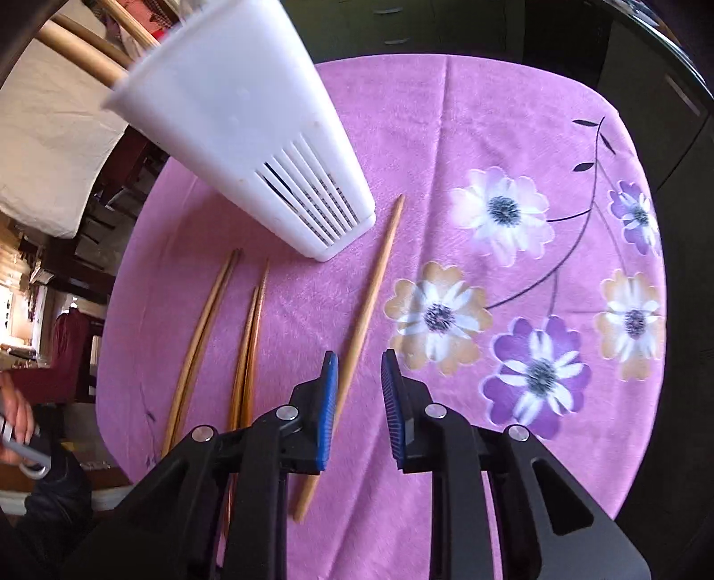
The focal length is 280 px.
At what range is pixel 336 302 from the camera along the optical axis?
169mm

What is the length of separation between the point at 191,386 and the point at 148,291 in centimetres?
11.4

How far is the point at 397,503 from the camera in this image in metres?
0.128

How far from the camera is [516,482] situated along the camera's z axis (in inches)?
1.92

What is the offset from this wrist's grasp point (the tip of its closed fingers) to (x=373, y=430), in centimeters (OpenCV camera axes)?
(1.0, 4.1, 1.5)

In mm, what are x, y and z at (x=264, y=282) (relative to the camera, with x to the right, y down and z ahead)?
(-63, -8, 184)

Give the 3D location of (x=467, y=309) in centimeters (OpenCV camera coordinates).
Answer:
(6.5, 0.9, 15.0)

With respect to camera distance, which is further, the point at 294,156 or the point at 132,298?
the point at 132,298

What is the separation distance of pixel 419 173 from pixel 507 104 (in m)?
0.135

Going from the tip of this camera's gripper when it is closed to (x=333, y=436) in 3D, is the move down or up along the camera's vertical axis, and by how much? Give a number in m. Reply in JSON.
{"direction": "down", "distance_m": 0.048}

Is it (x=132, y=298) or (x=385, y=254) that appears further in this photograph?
(x=132, y=298)

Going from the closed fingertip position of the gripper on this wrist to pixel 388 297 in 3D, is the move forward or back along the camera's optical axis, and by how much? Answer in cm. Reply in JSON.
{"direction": "forward", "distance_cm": 3.3}

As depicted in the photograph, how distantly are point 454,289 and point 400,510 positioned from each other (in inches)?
5.48

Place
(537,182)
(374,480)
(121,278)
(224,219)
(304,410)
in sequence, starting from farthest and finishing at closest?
(121,278) → (224,219) → (537,182) → (374,480) → (304,410)

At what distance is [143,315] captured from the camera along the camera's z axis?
0.210 m

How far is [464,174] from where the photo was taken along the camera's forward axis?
0.173 meters

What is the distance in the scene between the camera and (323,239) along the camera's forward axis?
0.490ft

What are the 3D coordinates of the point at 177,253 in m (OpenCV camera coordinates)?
(-0.165, -0.039, 0.217)

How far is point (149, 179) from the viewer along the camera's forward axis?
152.1 cm

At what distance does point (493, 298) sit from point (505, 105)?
19.2 centimetres

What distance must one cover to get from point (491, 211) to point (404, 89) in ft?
0.522

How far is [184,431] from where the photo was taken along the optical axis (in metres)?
0.169

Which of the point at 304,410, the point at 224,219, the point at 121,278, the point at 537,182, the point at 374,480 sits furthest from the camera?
the point at 121,278

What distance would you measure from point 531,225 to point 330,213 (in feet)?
0.432

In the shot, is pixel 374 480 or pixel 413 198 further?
pixel 413 198

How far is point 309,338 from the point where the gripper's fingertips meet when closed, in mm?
49

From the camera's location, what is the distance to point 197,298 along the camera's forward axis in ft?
0.644
